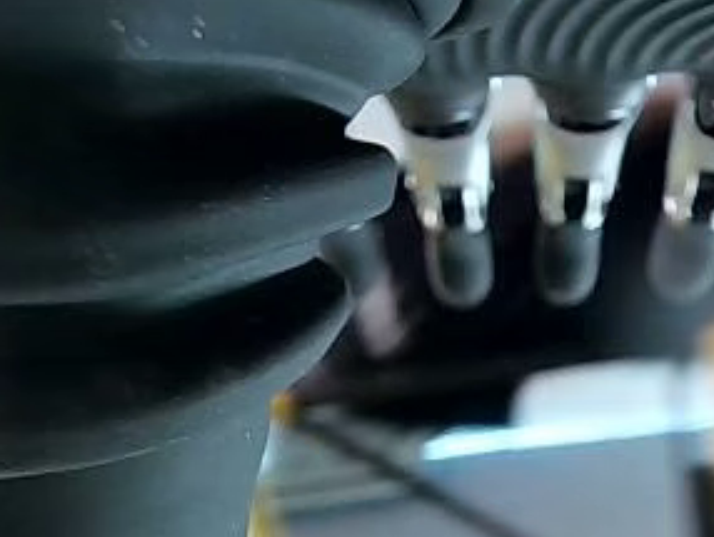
**What's the 3D distance the point at (98, 118) to the point at (400, 133) in inches?**
4.7 inches

**What's the 3D distance the point at (692, 6) to the point at (445, 186) in inches?**
3.7 inches

**What's the 3D distance the point at (567, 16) to the point at (625, 91) in inches?**
2.1 inches

**depth from camera for the point at (98, 118)
[inches]**
2.3 inches

**Identify the one closer to the camera: the point at (445, 186) or the point at (530, 11).**
the point at (530, 11)

